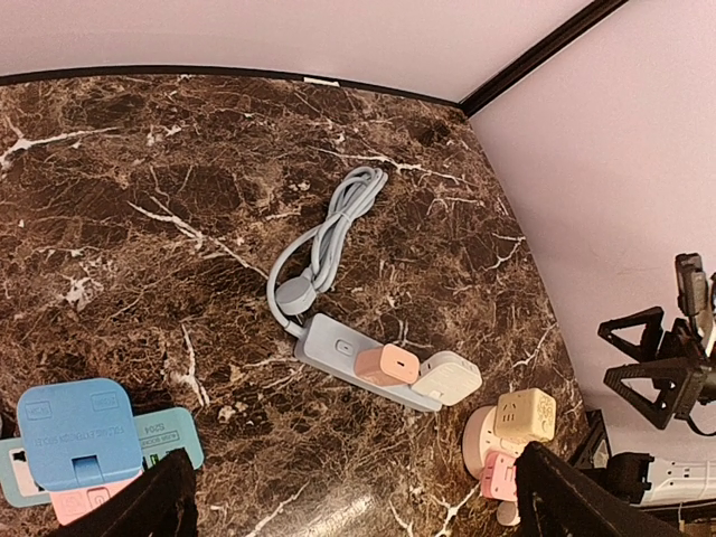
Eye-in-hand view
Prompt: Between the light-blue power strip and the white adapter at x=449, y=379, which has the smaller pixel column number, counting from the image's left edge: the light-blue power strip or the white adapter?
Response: the light-blue power strip

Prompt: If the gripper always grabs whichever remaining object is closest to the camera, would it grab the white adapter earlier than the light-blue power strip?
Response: no

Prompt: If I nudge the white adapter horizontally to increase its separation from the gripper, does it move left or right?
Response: right

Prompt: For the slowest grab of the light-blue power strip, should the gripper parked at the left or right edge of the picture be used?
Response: right

